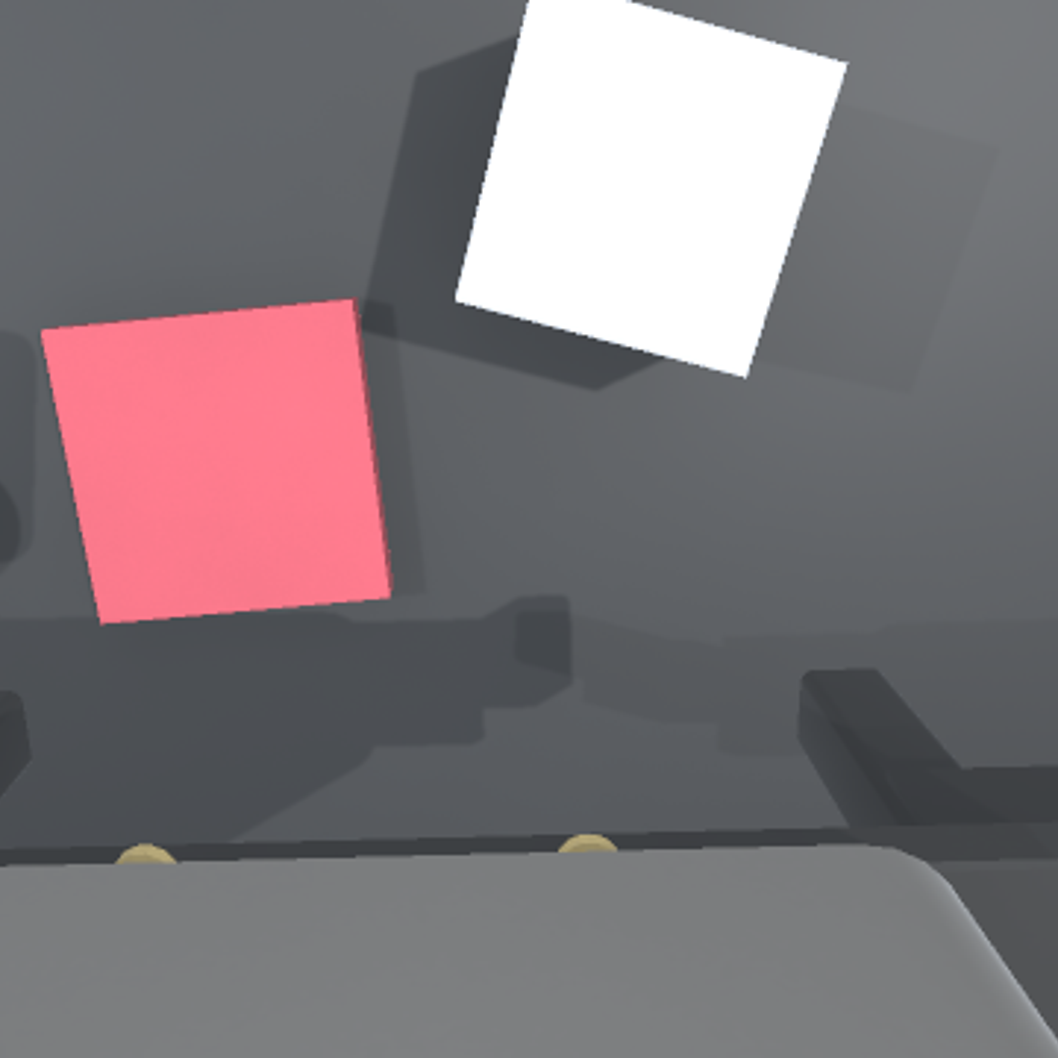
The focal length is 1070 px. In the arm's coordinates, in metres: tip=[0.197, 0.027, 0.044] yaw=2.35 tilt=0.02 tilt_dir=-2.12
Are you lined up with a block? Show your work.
Block: at (648, 180)
Spot straight below the gripper: (439, 541)
Gap right in the image ~ 0.034 m
Gap up in the image ~ 0.064 m
Image right, in the arm's axes = (cos(yaw), sin(yaw)) = (cos(2.35), sin(2.35)) = (-0.703, 0.711)
Image up, in the arm's axes = (-sin(yaw), cos(yaw)) = (-0.711, -0.703)
Move = gap right * image right + gap up * image up = 0.034 * (-0.703, 0.711) + 0.064 * (-0.711, -0.703) = (-0.069, -0.021) m
Target = tip + move = (0.197, 0.027) + (-0.069, -0.021) = (0.128, 0.006) m
Distance to move = sqrt((-0.069)**2 + (-0.021)**2) = 0.072 m
Lined up (within 0.02 m)? 0.072 >= 0.02, so no
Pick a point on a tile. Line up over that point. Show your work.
Tile: at (221, 459)
Spot straight below the gripper: (439, 541)
Gap right in the image ~ -0.039 m
Gap up in the image ~ 0.019 m
Image right, in the arm's axes = (cos(yaw), sin(yaw)) = (cos(2.35), sin(2.35)) = (-0.703, 0.711)
Image up, in the arm's axes = (-sin(yaw), cos(yaw)) = (-0.711, -0.703)
Move = gap right * image right + gap up * image up = -0.039 * (-0.703, 0.711) + 0.019 * (-0.711, -0.703) = (0.014, -0.041) m
Target = tip + move = (0.197, 0.027) + (0.014, -0.041) = (0.211, -0.014) m
Distance to move = sqrt(0.014**2 + (-0.041)**2) = 0.043 m
Lined up before the move (within 0.02 m)? 0.043 >= 0.02, so no
